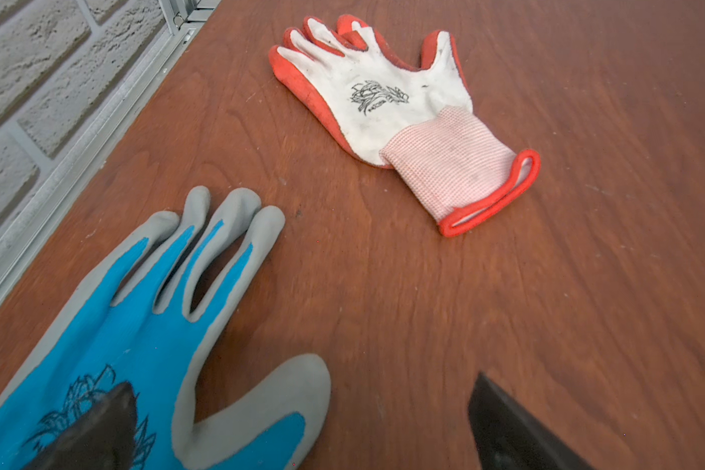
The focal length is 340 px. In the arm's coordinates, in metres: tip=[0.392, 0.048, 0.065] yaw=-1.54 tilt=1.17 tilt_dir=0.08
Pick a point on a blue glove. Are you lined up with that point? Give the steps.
Blue glove: pixel (122, 332)
Where the gripper would land if lowered straight down: (313, 425)
Gap right in the image ≈ -0.082 m
Gap up in the image ≈ 0.034 m
Image right, in the arm's axes = (cos(yaw), sin(yaw)) = (cos(-1.54), sin(-1.54)) = (0.031, -1.000)
Image up, in the arm's axes = (-sin(yaw), cos(yaw)) = (1.000, 0.031)
Move = gap right * image right + gap up * image up = -0.082 * (0.031, -1.000) + 0.034 * (1.000, 0.031) = (0.031, 0.083) m
Goal = tip + move = (0.392, 0.048) + (0.031, 0.083) = (0.423, 0.131) m
Length of the move = sqrt(0.031^2 + 0.083^2) = 0.089 m
Lined up (within 0.02 m)? 0.089 >= 0.02, so no
